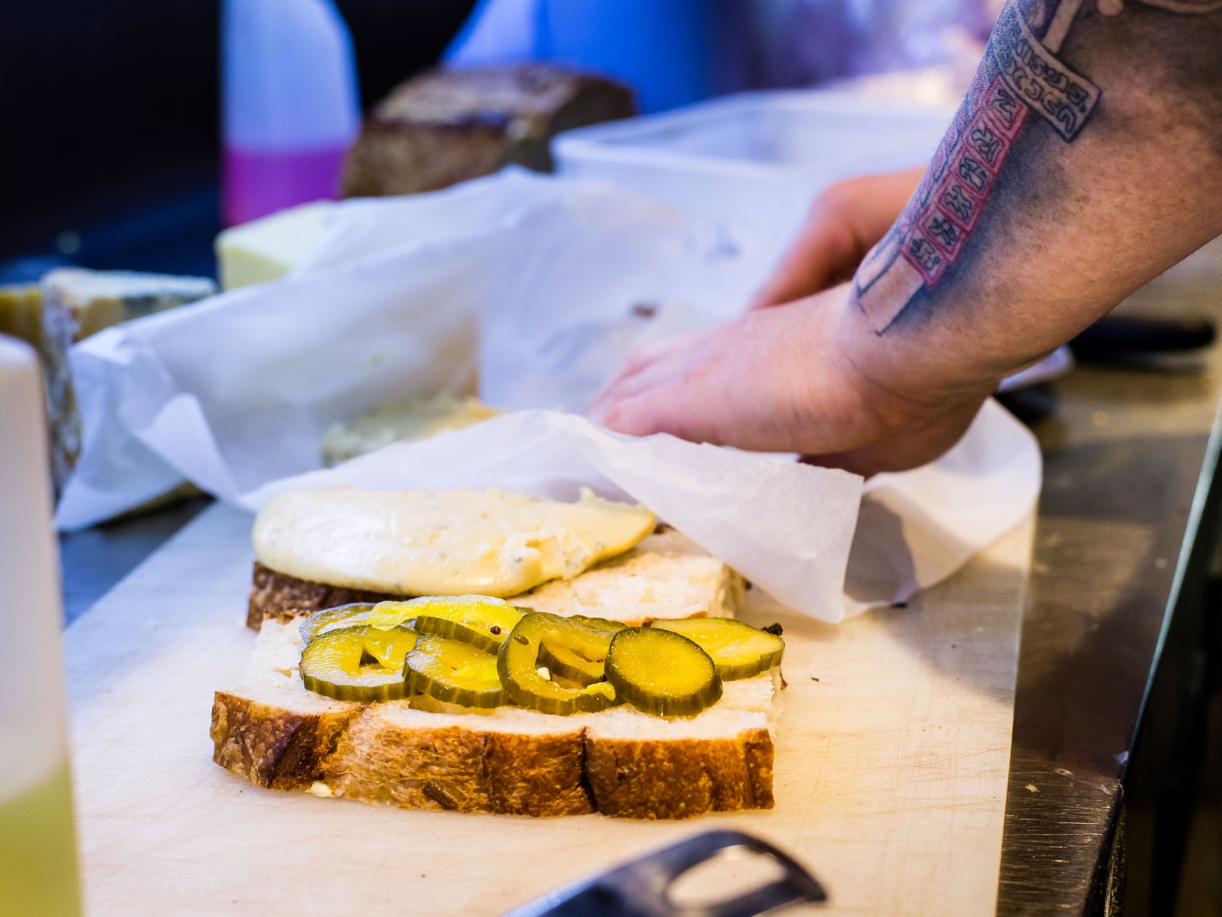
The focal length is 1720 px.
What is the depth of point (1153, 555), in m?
0.63
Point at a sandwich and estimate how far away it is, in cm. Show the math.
Pixel: (500, 659)
Opposite edges: (250, 625), (778, 689)
Size in the image = sqrt((778 - 250)^2 + (689 - 625)^2) = 532 px
Actual size: about 15.3 cm
Distance from the camera = focal length * actual size / size in the image = 1720 * 15.3 / 532 = 49.5 cm
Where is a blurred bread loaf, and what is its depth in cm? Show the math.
Pixel: (473, 125)
Opposite edges: (346, 164), (625, 86)
Size in the image = sqrt((625 - 346)^2 + (164 - 86)^2) = 290 px
Actual size: about 15.0 cm
Distance from the camera = focal length * actual size / size in the image = 1720 * 15.0 / 290 = 89.0 cm
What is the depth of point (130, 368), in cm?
62.0
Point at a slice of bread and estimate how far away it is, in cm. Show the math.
Pixel: (495, 750)
Opposite edges: (212, 730), (769, 769)
Size in the image = sqrt((769 - 212)^2 + (769 - 730)^2) = 558 px
Actual size: about 15.6 cm
Distance from the camera = focal length * actual size / size in the image = 1720 * 15.6 / 558 = 48.1 cm
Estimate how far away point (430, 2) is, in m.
1.18
